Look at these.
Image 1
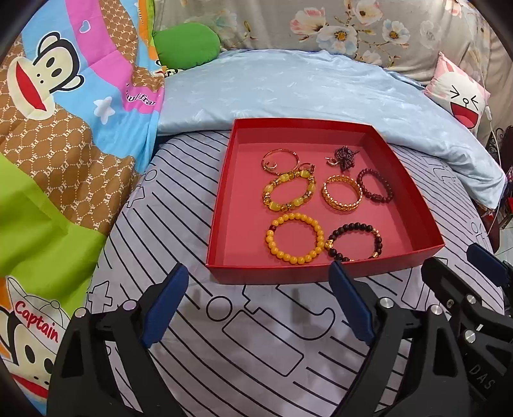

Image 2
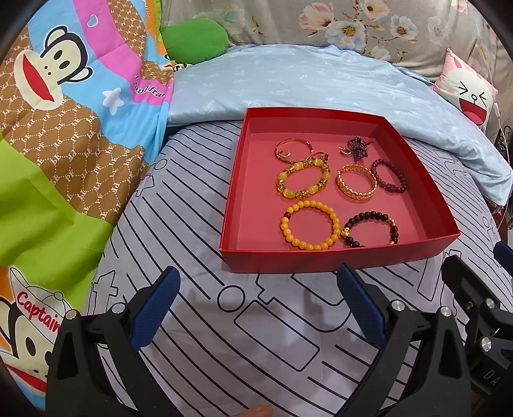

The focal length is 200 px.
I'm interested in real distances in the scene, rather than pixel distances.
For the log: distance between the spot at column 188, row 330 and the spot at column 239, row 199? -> approx 147 mm
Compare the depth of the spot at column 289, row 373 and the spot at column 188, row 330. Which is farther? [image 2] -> The spot at column 188, row 330, by depth.
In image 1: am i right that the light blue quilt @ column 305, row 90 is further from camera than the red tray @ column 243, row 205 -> Yes
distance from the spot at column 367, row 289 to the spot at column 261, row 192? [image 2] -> Estimated: 174 mm.
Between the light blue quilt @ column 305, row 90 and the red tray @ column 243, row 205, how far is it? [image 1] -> Straight line: 359 mm.
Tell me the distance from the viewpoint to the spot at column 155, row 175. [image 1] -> Estimated at 287 mm.
